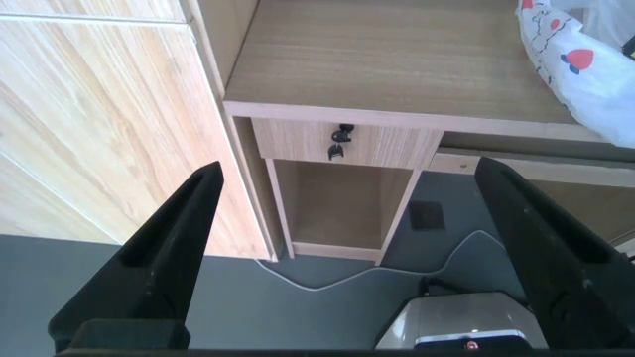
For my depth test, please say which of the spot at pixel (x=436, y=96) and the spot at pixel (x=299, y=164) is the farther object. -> The spot at pixel (x=299, y=164)
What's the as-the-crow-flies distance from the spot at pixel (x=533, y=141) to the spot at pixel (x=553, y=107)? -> Around 9.3 centimeters
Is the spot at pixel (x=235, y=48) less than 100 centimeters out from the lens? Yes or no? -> Yes
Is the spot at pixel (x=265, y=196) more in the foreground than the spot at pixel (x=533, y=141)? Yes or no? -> No
